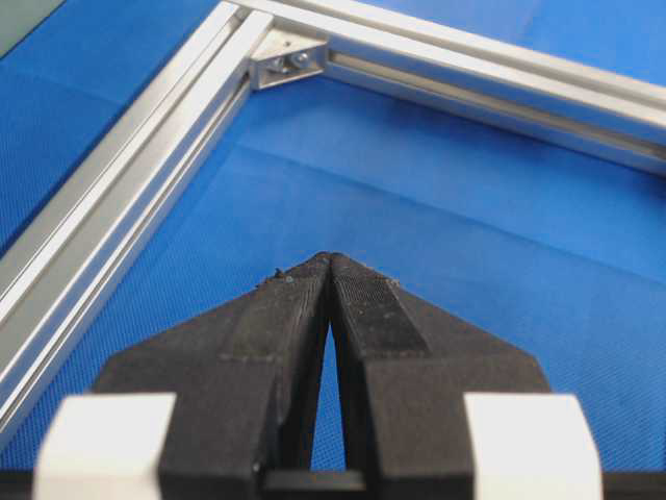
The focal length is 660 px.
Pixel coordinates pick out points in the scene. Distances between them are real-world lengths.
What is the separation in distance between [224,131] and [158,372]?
24.5cm

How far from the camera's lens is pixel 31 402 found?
0.222 m

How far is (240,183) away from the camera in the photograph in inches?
11.45

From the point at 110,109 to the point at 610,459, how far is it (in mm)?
258

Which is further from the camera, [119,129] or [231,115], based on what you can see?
[231,115]

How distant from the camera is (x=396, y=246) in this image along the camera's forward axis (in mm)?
276

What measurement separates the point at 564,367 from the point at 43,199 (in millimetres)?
221

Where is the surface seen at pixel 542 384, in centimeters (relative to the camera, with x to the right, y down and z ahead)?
(2.4, 1.5, 7.3)

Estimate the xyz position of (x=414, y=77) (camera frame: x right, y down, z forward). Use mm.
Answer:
(45, -80, 317)

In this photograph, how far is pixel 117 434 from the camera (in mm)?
66

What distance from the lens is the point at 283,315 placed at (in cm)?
10.1

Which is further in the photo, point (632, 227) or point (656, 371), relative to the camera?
point (632, 227)

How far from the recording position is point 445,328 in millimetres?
92

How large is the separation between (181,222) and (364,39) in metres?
0.120

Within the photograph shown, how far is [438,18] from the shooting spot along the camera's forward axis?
14.87 inches

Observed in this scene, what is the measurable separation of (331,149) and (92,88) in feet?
0.401

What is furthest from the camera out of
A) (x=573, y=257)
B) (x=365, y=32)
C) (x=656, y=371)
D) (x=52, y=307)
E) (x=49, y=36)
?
(x=49, y=36)

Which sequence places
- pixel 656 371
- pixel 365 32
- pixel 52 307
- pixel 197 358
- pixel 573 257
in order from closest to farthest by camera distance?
pixel 197 358, pixel 52 307, pixel 656 371, pixel 573 257, pixel 365 32

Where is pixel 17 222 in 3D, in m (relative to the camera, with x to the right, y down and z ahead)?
(-0.125, -0.010, 0.272)

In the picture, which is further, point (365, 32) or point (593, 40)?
point (593, 40)

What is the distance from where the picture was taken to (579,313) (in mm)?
261

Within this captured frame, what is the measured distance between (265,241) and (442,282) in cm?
7.4

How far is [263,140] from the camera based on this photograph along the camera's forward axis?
308mm
